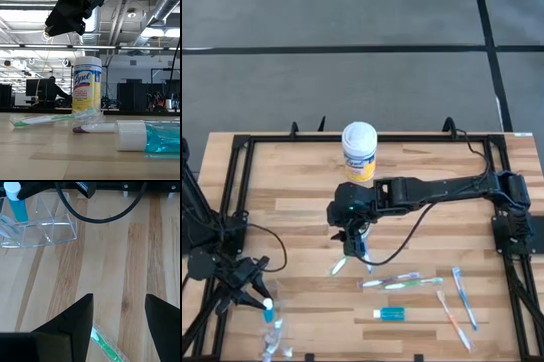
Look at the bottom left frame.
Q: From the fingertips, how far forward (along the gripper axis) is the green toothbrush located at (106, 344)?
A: 109 mm
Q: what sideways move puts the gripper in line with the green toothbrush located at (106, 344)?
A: 6 mm to the left
